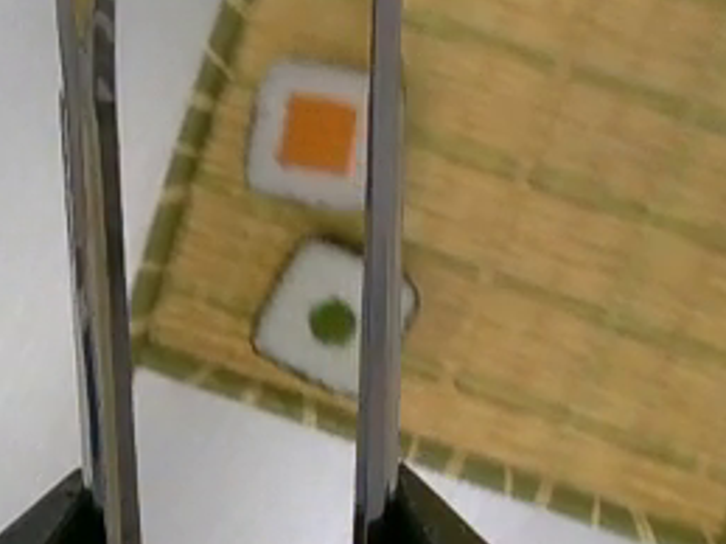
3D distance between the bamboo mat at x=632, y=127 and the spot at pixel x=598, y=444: 10cm.
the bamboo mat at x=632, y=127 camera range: 35cm.
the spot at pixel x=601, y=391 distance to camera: 36cm.
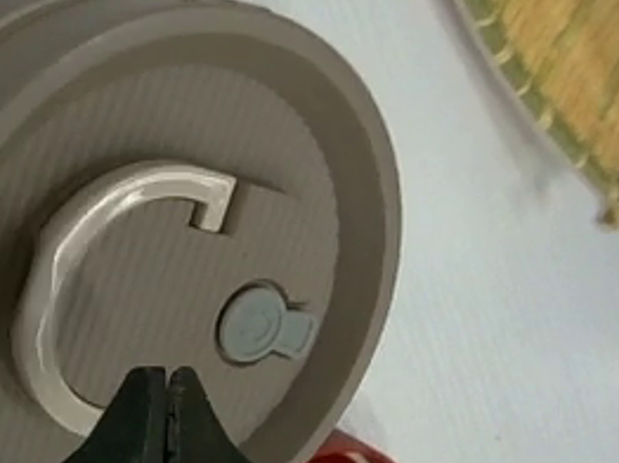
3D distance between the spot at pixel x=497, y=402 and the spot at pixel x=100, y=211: 27cm.
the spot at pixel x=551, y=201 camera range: 37cm.
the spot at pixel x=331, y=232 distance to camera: 20cm.
